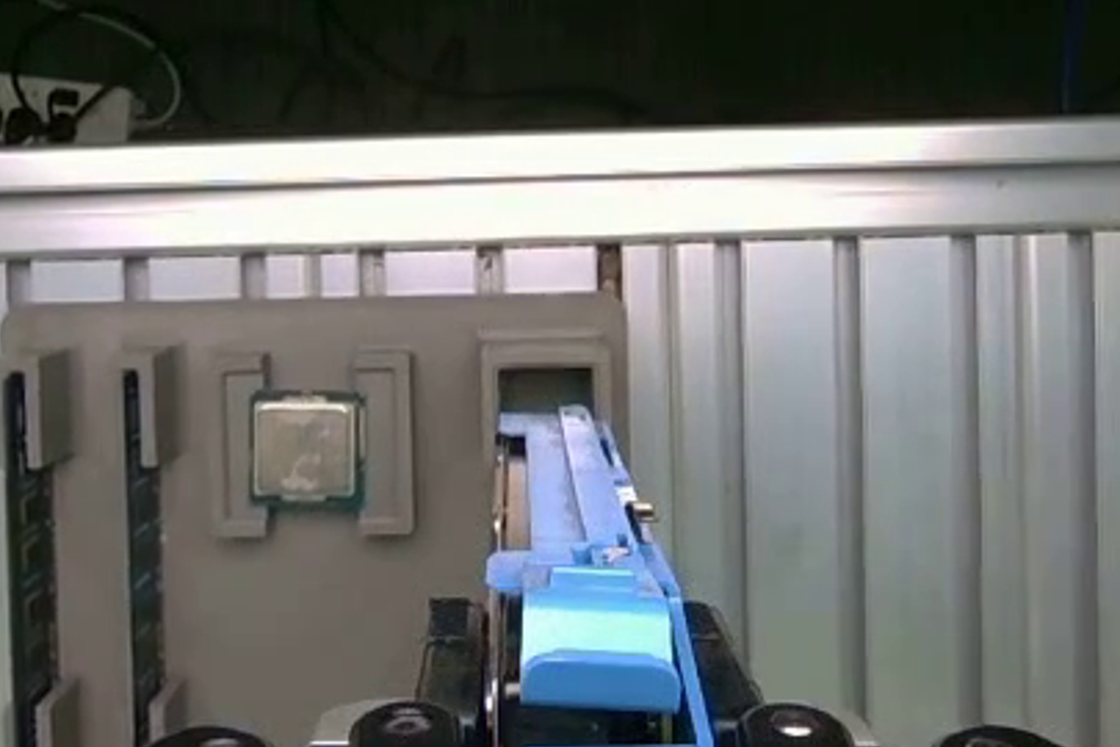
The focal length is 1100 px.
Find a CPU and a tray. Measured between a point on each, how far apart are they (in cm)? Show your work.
CPU: pixel (305, 446), depth ≈ 34.6 cm
Tray: pixel (441, 352), depth ≈ 35.5 cm
Difference across the image ≈ 5.1 cm
Depth difference = 35.5 − 34.6 = 0.9 cm
Straight-line distance = √(difference across the image² + depth difference²) = √(5.1² + 0.9²) = 5.2 cm
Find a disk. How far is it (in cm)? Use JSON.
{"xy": [573, 504], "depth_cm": 18.4}
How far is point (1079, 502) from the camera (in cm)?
36.6
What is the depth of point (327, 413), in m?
0.346
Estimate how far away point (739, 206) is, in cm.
36.5
